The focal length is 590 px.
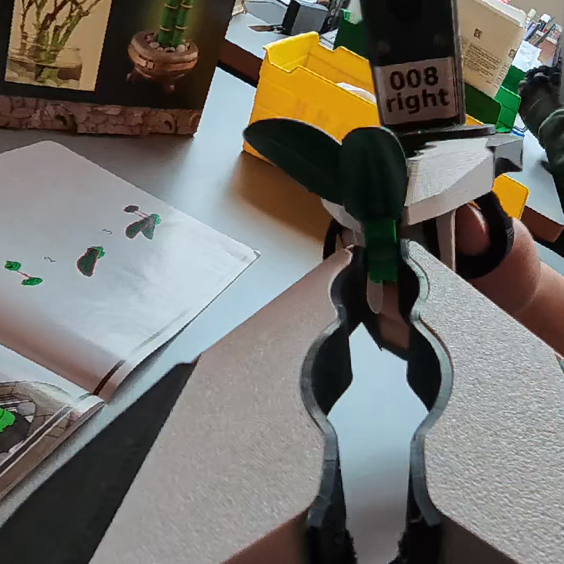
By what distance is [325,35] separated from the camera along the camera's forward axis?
1203mm

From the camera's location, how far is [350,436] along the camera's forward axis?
32.4 centimetres

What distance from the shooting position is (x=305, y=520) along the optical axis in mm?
70

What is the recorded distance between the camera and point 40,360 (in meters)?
0.297

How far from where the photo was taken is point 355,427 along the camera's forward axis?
33.1 centimetres

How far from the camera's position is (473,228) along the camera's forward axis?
235 millimetres

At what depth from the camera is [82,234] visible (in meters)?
0.394

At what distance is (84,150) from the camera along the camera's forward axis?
485mm

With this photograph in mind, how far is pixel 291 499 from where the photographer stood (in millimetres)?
73
